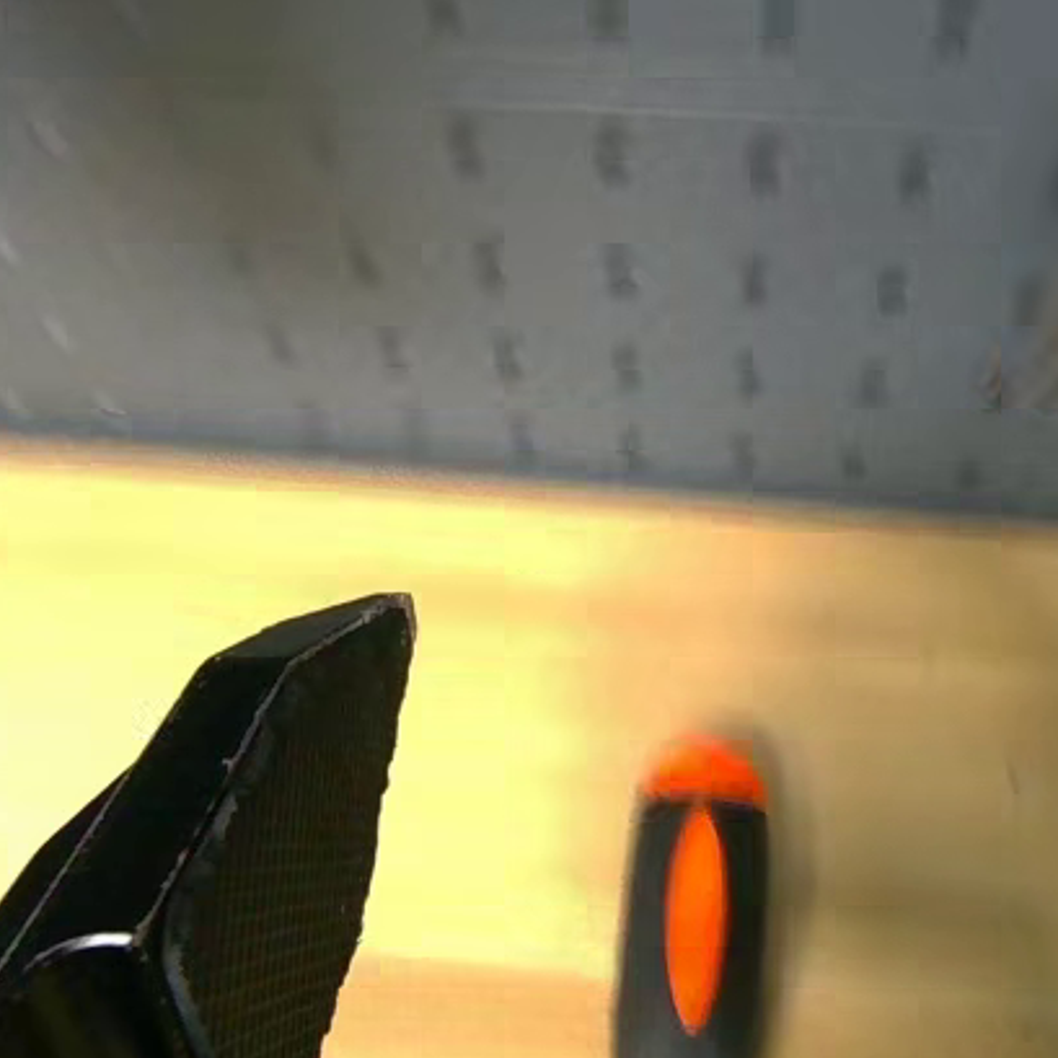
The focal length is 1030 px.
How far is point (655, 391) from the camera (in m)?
0.228
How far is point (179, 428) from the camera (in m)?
0.258
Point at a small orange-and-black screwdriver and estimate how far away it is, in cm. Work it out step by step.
Position in the image: (689, 1004)
Endpoints: (621, 945), (763, 949)
Apparent span = sqrt((763 - 621)^2 + (949 - 945)^2) = 142 px
Physical span ≈ 2.4 cm
Depth = focal length * physical span / apparent span = 1030 * 2.4 / 142 = 17.4 cm
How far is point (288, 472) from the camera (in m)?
0.262
